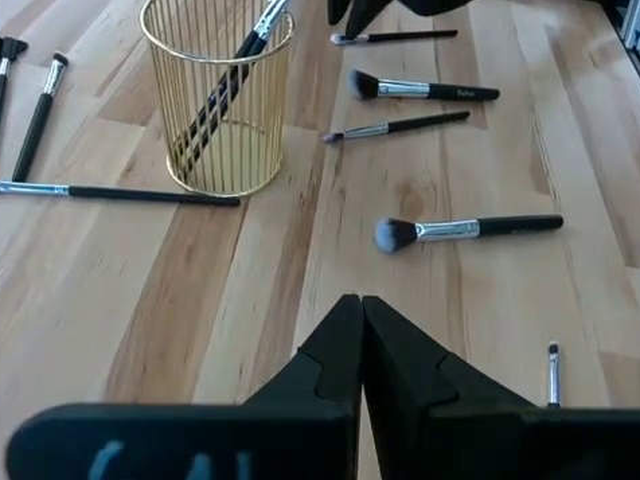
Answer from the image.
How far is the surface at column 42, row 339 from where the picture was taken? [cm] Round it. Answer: 22 centimetres
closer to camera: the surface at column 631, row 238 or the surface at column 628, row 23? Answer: The surface at column 631, row 238
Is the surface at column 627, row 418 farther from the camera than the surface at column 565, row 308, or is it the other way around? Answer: The surface at column 565, row 308
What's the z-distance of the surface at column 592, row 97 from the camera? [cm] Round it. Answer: 42 centimetres
